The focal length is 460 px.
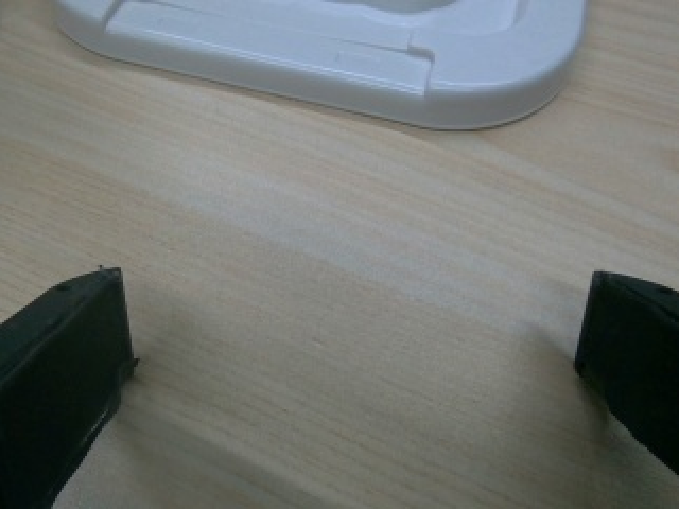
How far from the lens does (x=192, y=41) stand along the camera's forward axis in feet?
0.412

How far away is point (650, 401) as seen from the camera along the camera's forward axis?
0.074 metres

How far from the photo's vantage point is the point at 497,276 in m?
0.108

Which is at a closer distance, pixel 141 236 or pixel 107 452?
pixel 107 452

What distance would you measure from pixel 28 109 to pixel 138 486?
107mm

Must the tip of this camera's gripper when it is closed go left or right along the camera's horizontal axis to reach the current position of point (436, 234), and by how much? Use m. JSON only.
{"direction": "right", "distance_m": 0.021}

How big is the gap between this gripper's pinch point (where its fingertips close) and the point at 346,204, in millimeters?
19

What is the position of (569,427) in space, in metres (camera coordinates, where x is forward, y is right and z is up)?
(0.094, 0.045, -0.034)

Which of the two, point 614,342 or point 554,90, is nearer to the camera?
point 614,342

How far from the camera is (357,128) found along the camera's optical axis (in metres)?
0.127

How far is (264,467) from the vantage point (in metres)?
0.087

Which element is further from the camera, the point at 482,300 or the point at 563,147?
the point at 563,147

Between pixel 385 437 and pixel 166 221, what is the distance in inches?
2.78

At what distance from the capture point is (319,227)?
11.2cm

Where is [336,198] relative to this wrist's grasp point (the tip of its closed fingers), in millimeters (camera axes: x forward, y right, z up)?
(3, -3, 21)

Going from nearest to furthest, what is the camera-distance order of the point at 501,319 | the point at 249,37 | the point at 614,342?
1. the point at 614,342
2. the point at 501,319
3. the point at 249,37

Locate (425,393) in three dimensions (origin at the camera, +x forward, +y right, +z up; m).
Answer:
(0.095, 0.017, -0.028)

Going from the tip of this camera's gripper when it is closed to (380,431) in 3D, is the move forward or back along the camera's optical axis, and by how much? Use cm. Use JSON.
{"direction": "back", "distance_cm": 2.1}

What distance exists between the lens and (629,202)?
12.0 cm

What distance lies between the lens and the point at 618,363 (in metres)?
0.079

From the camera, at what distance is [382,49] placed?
0.414 ft

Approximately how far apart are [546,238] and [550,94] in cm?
4.4

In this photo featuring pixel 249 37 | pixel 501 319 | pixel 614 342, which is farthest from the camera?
pixel 249 37

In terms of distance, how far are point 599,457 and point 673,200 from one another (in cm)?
6.9

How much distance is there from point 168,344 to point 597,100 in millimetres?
132

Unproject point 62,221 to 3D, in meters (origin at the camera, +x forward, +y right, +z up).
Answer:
(0.109, -0.068, 0.008)

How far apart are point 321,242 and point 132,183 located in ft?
0.169
